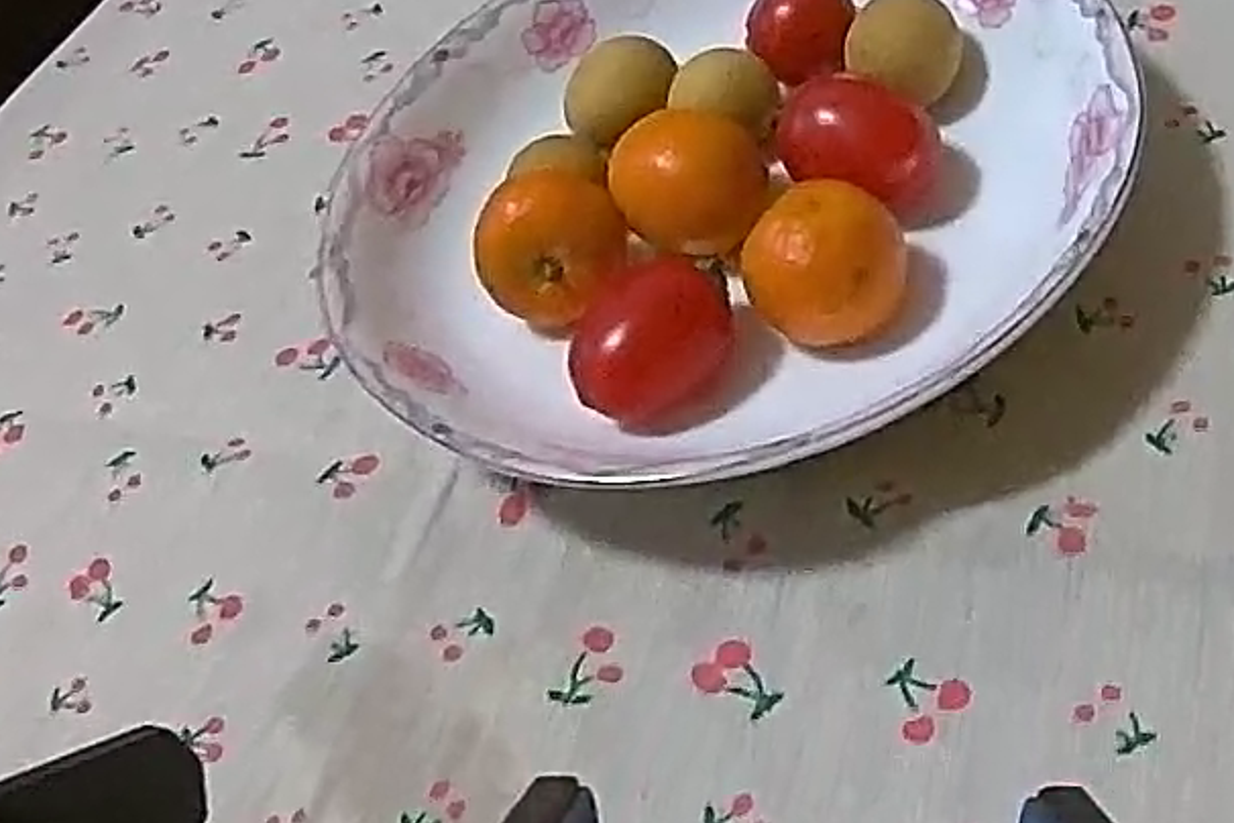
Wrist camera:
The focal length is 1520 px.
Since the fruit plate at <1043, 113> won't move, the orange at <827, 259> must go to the right in the image to meet it.
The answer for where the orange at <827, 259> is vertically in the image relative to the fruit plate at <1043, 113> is down.
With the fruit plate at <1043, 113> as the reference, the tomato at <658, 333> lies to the left in the picture.
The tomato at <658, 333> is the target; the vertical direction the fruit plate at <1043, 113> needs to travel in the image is down.
